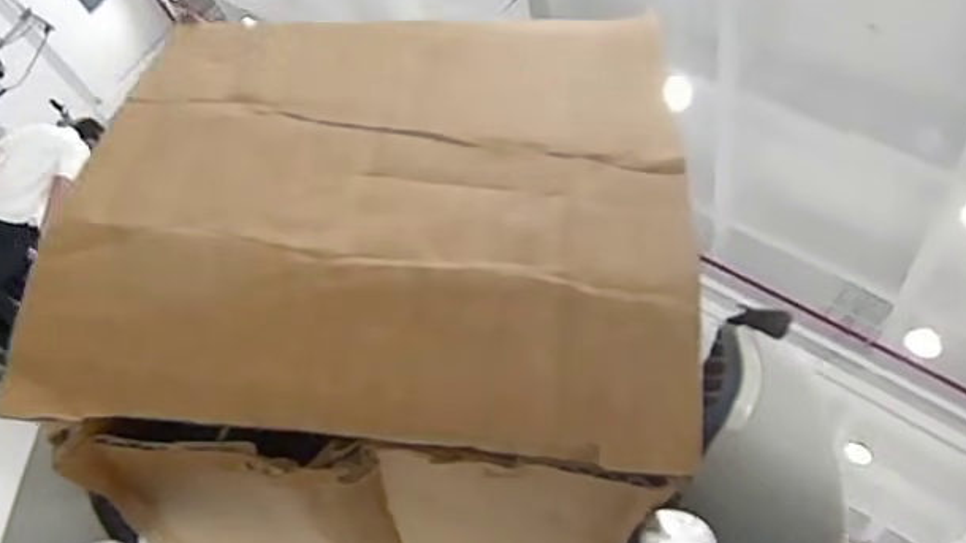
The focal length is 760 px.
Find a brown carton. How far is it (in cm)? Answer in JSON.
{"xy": [390, 276], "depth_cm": 8.4}
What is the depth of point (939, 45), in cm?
305.2
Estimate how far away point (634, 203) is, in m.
0.088
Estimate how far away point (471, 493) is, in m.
0.084
